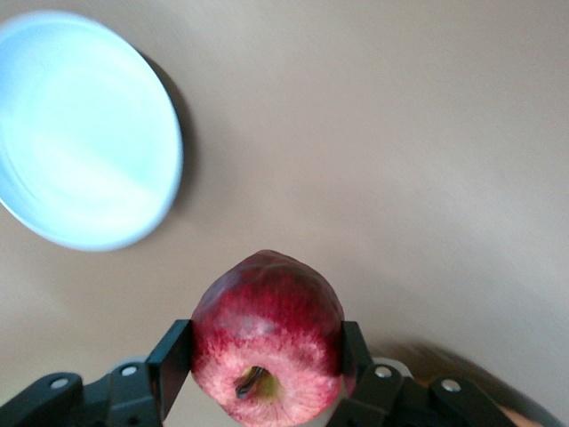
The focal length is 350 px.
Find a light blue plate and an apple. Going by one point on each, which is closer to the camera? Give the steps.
Light blue plate: pixel (92, 140), depth: about 31.6 cm
Apple: pixel (268, 320), depth: about 12.9 cm
Comparison: 12.9 < 31.6
Closer to the camera: apple
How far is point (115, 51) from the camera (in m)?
0.285
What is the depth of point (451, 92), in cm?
28.2
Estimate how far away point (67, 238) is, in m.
0.329
